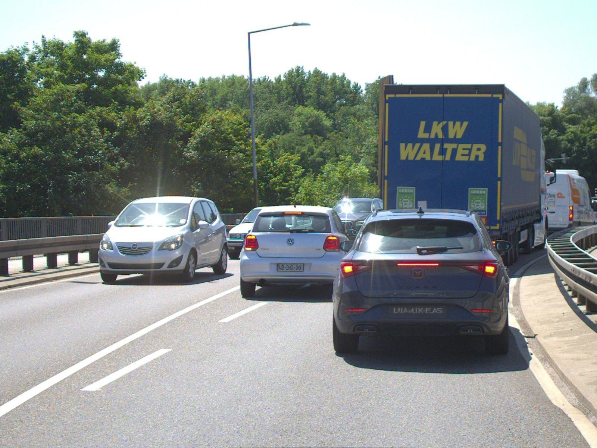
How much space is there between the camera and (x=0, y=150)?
53.6 metres

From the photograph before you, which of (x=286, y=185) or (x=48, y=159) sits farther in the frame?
(x=286, y=185)

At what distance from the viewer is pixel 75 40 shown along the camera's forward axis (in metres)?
54.6

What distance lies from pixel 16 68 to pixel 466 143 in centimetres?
3056

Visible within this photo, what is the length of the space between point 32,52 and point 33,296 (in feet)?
116

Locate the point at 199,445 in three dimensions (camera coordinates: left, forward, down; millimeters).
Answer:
(626, 8128, 1393)

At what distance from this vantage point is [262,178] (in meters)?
57.8

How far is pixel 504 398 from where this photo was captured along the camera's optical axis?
10030 mm

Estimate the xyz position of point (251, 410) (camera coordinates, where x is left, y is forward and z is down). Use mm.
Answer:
(345, 9349, 1356)

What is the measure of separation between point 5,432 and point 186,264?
1486 centimetres

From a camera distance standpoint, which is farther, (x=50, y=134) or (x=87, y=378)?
(x=50, y=134)

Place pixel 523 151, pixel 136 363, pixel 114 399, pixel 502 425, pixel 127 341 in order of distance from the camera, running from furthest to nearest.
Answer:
1. pixel 523 151
2. pixel 127 341
3. pixel 136 363
4. pixel 114 399
5. pixel 502 425

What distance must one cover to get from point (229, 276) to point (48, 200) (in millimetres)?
25032

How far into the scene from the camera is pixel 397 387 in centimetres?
1067

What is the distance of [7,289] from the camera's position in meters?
21.2

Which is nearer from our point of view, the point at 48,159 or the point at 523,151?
the point at 523,151

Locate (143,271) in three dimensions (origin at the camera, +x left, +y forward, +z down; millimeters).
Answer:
(2846, 23518, 865)

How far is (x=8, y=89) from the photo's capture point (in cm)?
5295

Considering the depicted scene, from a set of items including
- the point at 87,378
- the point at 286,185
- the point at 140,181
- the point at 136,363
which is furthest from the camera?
the point at 286,185

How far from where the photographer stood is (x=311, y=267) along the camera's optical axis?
64.3ft

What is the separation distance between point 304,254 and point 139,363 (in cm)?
757

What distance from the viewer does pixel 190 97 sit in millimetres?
55526

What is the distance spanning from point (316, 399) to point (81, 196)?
4001 cm
